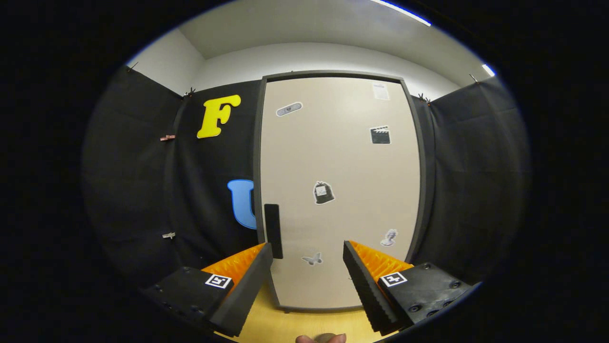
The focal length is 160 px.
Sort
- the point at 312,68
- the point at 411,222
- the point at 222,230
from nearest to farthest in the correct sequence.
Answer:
1. the point at 411,222
2. the point at 222,230
3. the point at 312,68

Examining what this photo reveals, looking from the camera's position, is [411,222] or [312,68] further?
[312,68]

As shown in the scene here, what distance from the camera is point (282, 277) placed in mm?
360

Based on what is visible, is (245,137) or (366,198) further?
(245,137)

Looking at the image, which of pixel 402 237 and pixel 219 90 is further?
pixel 219 90

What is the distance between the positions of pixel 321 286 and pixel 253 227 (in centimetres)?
49.3

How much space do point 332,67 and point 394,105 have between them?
0.938 metres

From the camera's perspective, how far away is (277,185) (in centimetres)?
34.6

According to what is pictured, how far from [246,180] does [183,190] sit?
1.417 ft

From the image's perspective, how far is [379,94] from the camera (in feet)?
1.045

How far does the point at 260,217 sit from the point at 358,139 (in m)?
0.306

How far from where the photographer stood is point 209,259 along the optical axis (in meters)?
0.711

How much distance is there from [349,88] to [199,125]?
2.870 ft

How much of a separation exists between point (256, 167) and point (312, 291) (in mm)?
450

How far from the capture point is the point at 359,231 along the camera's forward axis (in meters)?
0.332

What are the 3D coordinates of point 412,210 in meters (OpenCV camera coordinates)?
(0.257, 0.094, 0.318)

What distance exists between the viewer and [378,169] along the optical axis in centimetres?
32.5

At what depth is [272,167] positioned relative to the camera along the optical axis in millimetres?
346

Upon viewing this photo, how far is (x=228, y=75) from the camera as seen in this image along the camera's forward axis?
81.7cm

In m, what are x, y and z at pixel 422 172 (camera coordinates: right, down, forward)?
(0.280, -0.014, 0.311)

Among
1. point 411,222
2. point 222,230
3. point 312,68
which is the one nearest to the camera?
point 411,222

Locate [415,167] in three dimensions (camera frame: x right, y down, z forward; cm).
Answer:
(25.8, -2.7, 31.5)

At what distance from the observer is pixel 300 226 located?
0.344 m
